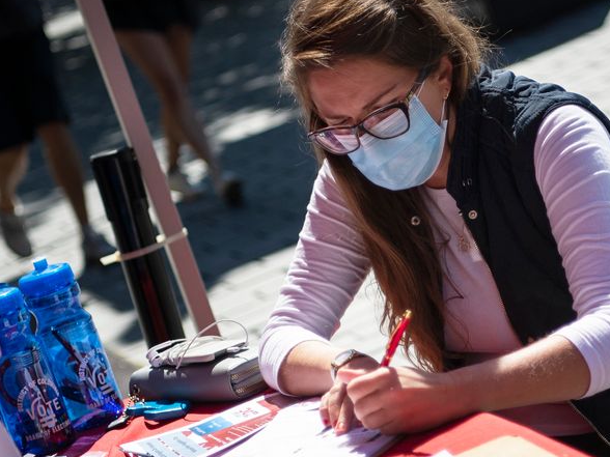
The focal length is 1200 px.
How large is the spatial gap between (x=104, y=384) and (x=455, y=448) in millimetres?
910

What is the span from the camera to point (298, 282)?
2.44 metres

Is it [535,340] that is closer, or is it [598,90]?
[535,340]

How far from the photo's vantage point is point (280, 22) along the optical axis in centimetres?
1289

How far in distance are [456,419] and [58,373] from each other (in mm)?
884

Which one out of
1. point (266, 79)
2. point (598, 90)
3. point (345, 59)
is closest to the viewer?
point (345, 59)

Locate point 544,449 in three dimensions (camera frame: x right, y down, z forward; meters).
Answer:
(0.32, 0.30, 1.60)

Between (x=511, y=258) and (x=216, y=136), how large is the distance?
6700 mm

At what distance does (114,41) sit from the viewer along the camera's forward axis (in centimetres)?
306

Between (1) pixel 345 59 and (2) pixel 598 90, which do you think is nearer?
(1) pixel 345 59

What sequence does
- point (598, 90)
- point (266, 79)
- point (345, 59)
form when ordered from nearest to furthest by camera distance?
point (345, 59) → point (598, 90) → point (266, 79)

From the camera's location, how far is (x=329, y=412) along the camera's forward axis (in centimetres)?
195

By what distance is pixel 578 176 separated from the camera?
78.6 inches

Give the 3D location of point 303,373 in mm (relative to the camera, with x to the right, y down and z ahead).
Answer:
(-3, 262, 2153)

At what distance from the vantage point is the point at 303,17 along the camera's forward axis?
2.18 meters

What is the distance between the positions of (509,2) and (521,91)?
6792mm

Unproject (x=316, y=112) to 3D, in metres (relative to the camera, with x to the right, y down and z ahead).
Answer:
(0.02, -0.22, 2.26)

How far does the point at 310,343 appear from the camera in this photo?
87.1 inches

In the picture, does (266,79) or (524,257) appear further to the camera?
(266,79)

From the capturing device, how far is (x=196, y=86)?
1074 cm

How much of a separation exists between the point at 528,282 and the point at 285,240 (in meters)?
3.90

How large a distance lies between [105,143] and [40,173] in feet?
2.16

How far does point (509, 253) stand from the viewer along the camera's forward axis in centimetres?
214
